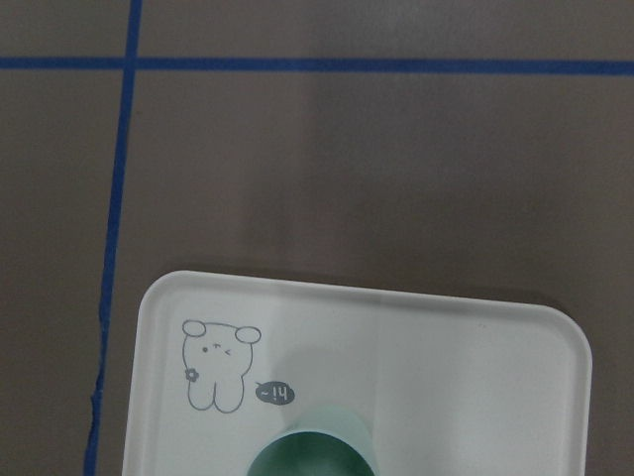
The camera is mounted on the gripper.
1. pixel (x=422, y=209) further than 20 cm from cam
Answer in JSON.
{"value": true}
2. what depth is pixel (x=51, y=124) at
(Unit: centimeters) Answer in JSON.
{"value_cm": 38.9}
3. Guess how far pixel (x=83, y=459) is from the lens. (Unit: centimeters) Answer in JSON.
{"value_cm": 35.7}
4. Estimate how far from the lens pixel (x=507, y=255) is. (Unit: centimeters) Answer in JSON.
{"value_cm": 32.5}
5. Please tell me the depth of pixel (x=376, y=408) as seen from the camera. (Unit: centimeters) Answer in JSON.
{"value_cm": 32.7}
